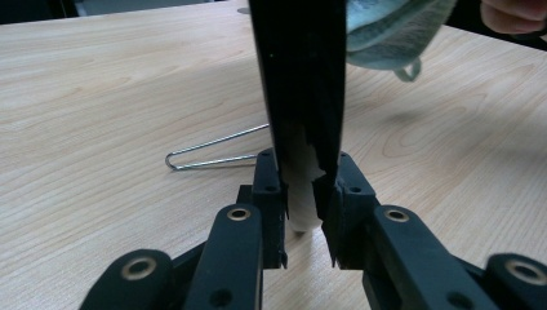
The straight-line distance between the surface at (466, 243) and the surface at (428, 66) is 25.9 centimetres.
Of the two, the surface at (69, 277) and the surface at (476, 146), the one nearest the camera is the surface at (69, 277).
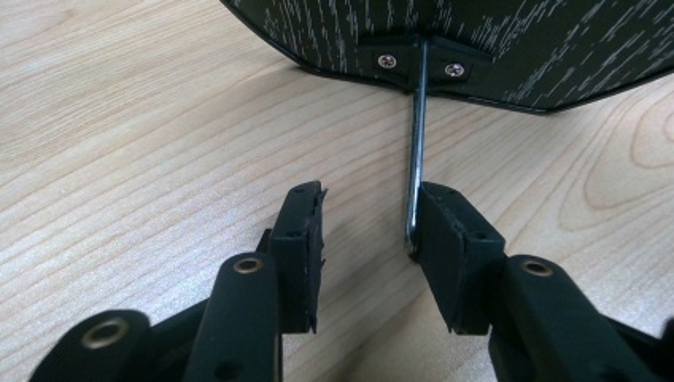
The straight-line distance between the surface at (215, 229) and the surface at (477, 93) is 11.1 centimetres.
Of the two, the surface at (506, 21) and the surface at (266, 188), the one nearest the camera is the surface at (506, 21).
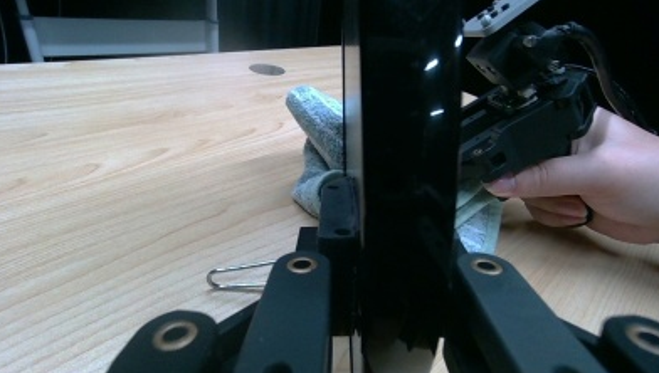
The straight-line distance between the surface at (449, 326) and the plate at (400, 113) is 4.6 centimetres.
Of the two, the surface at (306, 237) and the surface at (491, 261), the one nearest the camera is the surface at (491, 261).
